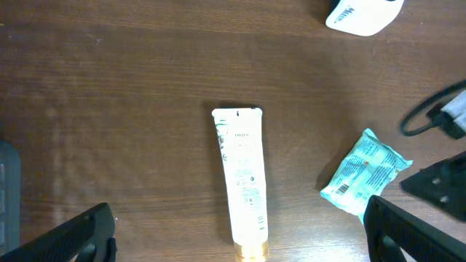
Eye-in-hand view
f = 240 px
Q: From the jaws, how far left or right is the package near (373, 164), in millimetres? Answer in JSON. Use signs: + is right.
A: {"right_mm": 211}
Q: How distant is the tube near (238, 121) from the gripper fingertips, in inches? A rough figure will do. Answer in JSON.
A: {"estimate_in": 10}
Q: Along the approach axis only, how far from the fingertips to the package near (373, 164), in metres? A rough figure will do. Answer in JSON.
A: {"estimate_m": 0.23}
